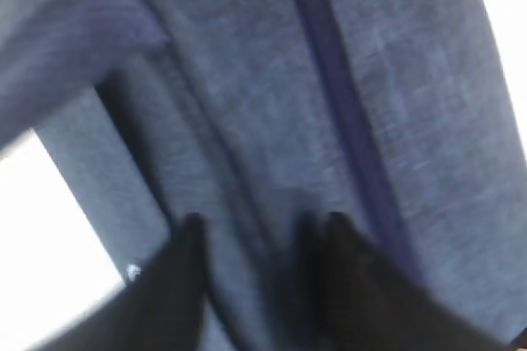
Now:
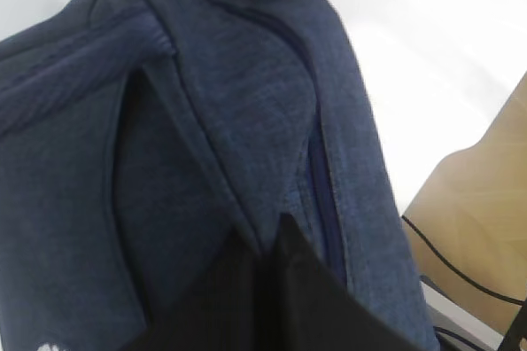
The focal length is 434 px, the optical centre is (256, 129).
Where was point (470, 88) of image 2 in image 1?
out of view
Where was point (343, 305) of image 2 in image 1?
on the gripper
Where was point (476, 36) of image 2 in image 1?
out of view
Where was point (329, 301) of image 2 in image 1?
on the gripper
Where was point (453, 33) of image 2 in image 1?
out of view
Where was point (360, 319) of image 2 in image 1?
on the gripper
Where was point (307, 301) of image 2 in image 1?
on the gripper
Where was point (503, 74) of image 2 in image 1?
out of view
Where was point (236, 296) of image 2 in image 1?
on the gripper
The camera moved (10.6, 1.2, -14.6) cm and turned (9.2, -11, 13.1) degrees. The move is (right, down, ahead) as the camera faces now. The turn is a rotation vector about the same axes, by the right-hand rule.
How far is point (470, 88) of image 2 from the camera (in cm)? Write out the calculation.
Match in image 1: out of view, so can't triangulate
Depth ≈ 53.6 cm
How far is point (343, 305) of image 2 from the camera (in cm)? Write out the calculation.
Match in image 1: it moves with the camera, so can't triangulate
Depth ≈ 7.5 cm
